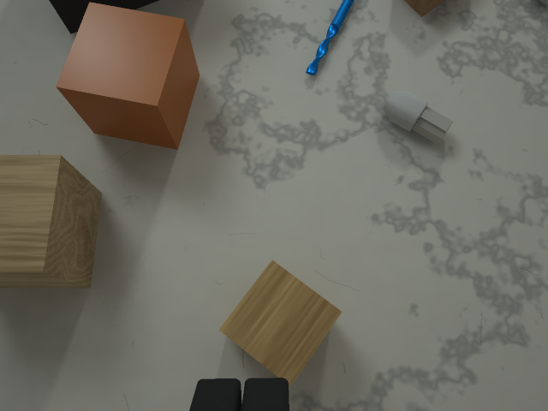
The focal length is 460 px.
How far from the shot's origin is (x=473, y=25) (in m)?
0.26

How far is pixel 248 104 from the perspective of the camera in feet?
0.80

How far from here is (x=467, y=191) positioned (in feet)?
0.76

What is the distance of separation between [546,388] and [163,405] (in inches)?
6.58

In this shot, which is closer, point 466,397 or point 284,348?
point 284,348

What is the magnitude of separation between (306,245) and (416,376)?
0.07m

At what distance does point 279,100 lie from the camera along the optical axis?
0.805ft

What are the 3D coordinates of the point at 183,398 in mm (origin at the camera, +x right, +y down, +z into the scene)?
(-39, 84, 202)

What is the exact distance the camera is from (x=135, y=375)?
0.20 m

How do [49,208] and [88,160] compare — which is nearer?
[49,208]

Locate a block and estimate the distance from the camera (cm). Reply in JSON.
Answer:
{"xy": [281, 322], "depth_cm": 17.9}

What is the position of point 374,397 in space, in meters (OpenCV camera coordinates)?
(0.044, 0.084, 0.202)

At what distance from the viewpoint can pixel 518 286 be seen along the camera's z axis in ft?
0.71

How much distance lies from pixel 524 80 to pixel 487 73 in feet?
0.07

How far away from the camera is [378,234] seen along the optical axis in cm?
22.4

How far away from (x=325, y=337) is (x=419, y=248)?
6.1 cm

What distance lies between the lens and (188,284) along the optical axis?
0.710 ft

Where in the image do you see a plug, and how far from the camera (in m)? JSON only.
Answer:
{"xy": [416, 116], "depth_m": 0.228}
